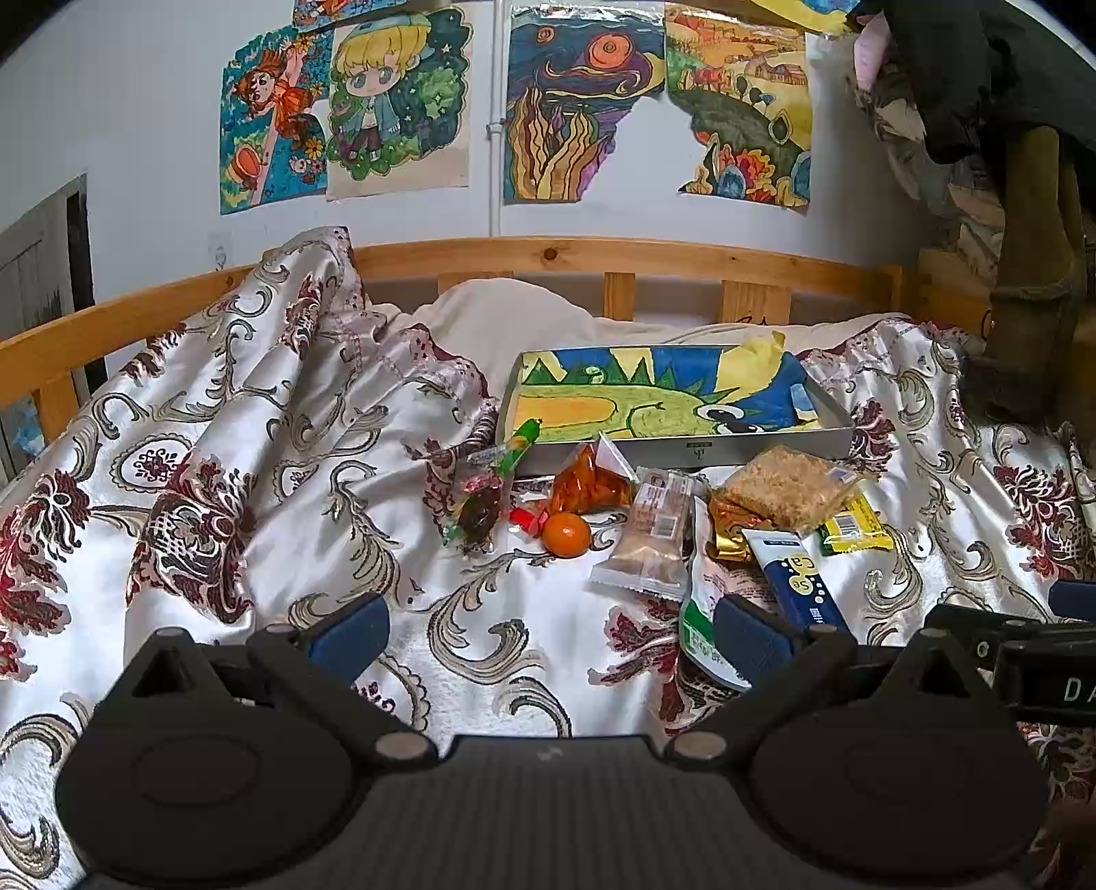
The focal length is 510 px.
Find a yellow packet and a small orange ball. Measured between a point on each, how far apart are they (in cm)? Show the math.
Yellow packet: pixel (854, 530), depth ≈ 32.6 cm
Small orange ball: pixel (565, 536), depth ≈ 35.0 cm
Offset in the image plane ≈ 21.3 cm
Depth offset = 35.0 − 32.6 = 2.4 cm
Distance = √(offset in the image plane² + depth offset²) = √(21.3² + 2.4²) = 21.4 cm
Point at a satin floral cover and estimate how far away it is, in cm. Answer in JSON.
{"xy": [294, 465], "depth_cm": 43.6}
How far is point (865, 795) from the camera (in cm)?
4.3
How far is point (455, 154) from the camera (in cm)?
70.3
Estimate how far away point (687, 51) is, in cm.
60.1
